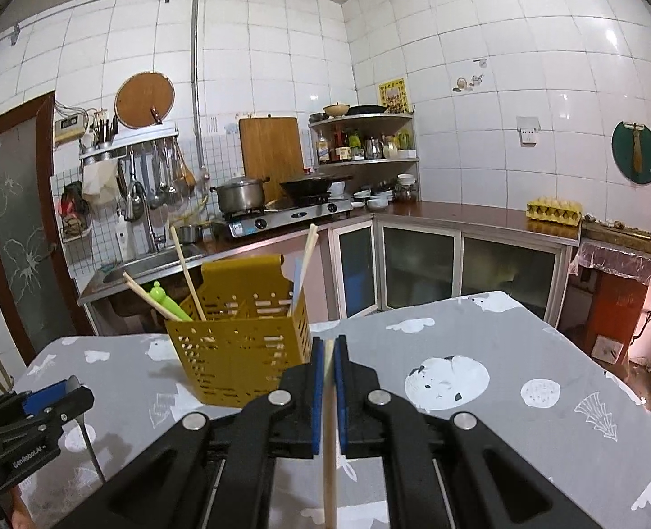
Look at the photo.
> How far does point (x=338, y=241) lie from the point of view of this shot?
Estimated at 145.8 centimetres.
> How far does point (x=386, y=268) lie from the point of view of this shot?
Estimated at 163.1 centimetres.
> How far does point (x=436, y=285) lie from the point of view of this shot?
Estimated at 138.7 centimetres.
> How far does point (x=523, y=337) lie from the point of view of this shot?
Estimated at 34.5 centimetres.
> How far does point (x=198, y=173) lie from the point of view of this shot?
Estimated at 144.6 centimetres.
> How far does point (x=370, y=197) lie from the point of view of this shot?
Estimated at 189.9 centimetres.
